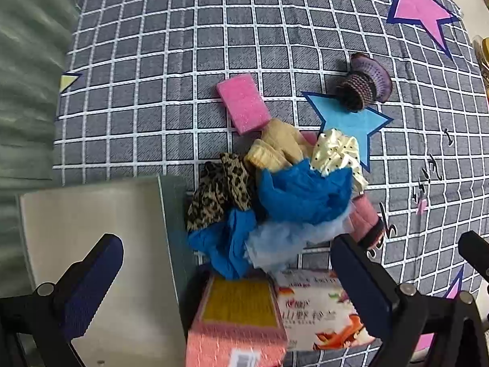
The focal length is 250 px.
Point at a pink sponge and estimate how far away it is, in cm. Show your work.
Pixel: (243, 103)
Endpoints: (227, 112), (260, 96)
Apparent span = sqrt((260 - 227)^2 + (112 - 96)^2) = 37 px
Actual span: about 4.7 cm
Depth = focal length * actual span / apparent span = 250 * 4.7 / 37 = 31.8 cm
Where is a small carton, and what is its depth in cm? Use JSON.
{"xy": [236, 338], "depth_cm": 15.3}
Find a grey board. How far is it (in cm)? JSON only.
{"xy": [131, 226], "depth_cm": 22.6}
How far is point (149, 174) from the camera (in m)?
0.32
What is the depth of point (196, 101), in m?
0.32
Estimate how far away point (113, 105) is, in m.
0.33
